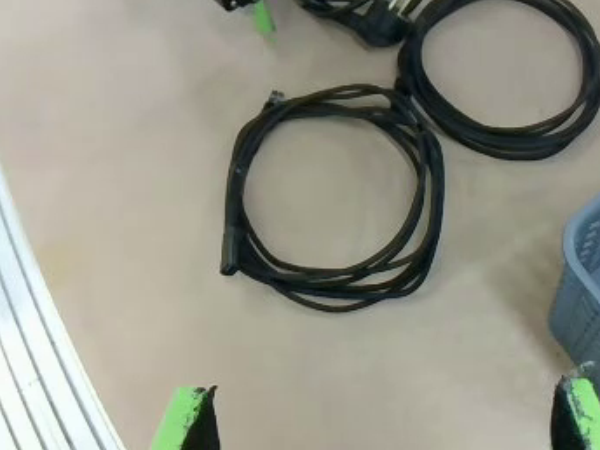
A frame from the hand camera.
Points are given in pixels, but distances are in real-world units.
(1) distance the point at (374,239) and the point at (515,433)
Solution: 163 mm
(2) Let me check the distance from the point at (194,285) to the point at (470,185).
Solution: 211 mm
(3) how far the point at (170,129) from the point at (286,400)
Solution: 242 mm
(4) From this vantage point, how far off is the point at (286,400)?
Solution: 406 mm
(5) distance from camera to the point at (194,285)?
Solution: 453 mm
